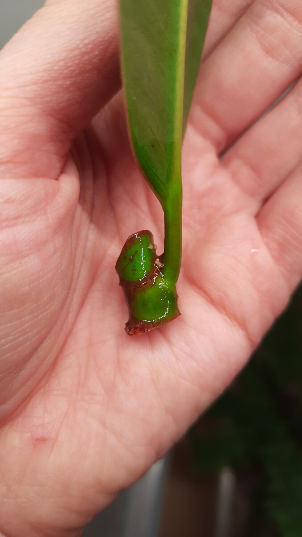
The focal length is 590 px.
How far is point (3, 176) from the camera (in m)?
0.152
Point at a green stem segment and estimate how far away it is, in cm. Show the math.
Location: (145, 285)
Edges: (136, 233), (153, 328)
Apparent span = √((153 - 136)² + (328 - 233)²) = 97 px
Physical span ≈ 2.7 cm
Depth = focal length × physical span / apparent span = 590 × 2.7 / 97 = 16.4 cm
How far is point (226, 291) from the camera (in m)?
0.181
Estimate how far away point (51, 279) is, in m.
0.162
